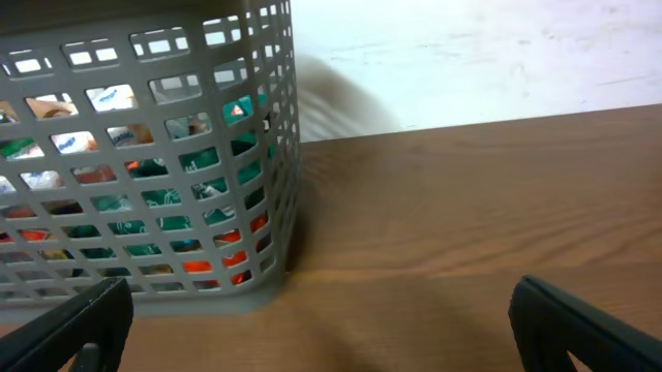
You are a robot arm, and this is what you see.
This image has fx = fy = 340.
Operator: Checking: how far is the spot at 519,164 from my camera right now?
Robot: The depth is 464 mm.
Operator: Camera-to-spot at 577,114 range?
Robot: About 580 mm.
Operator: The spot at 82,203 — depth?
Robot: The camera is 224 mm from the spot at 82,203.
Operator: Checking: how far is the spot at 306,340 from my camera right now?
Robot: Somewhere near 276 mm.
